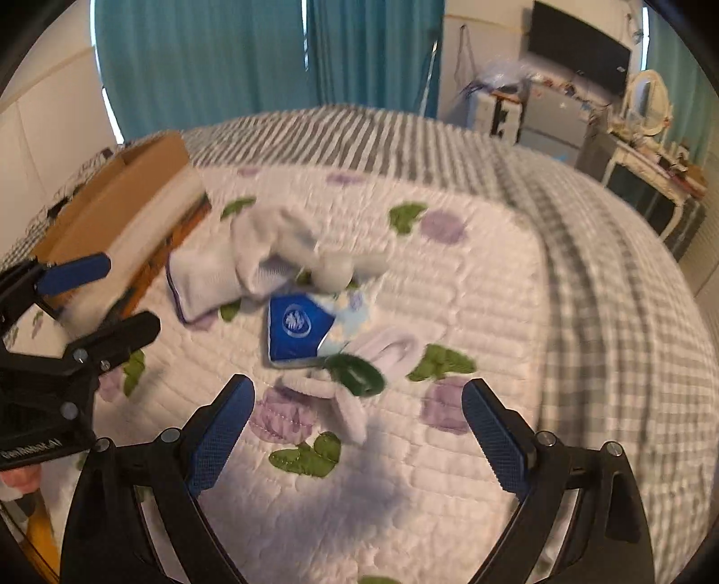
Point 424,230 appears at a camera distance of 23.4 centimetres.
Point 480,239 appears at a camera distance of 22.6 centimetres.
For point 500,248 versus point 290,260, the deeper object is point 500,248.
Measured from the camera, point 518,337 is 17.9 centimetres away.
